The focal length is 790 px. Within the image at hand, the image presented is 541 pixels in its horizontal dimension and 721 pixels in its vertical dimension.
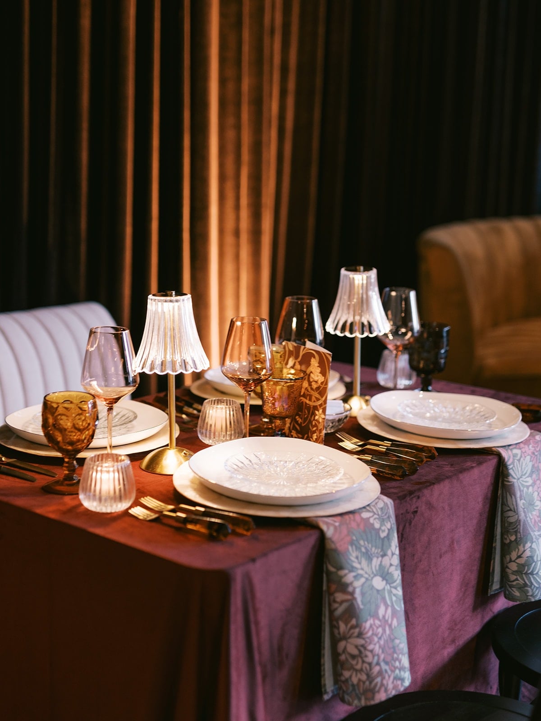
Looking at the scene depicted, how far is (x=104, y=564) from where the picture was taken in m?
0.99

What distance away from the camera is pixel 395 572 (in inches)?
43.0

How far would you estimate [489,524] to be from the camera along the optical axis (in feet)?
4.52

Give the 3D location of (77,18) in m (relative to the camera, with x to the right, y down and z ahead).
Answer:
(-0.54, -0.96, 2.20)

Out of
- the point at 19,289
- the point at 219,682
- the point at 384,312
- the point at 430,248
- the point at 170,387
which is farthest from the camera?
the point at 430,248

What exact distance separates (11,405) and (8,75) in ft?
3.02

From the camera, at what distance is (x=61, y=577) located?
3.43 feet

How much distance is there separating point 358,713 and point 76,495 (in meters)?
0.51

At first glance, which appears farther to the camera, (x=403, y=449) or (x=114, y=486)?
(x=403, y=449)

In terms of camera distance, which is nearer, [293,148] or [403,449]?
[403,449]

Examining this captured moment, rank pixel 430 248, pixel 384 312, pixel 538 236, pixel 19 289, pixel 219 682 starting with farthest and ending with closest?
pixel 538 236 > pixel 430 248 > pixel 19 289 > pixel 384 312 > pixel 219 682

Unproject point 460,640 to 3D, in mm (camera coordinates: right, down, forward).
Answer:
(325, 479, 1351)

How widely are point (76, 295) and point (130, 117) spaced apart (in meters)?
0.56

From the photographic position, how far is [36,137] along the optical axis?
2.21 metres

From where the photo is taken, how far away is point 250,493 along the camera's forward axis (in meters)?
1.06

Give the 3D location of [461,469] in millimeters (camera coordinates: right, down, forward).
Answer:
(312, 178, 1289)

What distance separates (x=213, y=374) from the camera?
174 cm

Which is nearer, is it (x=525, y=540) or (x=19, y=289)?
(x=525, y=540)

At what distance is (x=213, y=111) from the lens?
2.80m

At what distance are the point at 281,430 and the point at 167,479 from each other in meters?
0.28

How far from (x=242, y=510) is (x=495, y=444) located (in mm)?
528

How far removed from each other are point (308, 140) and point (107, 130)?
1.11 m

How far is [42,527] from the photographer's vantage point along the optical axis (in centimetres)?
106
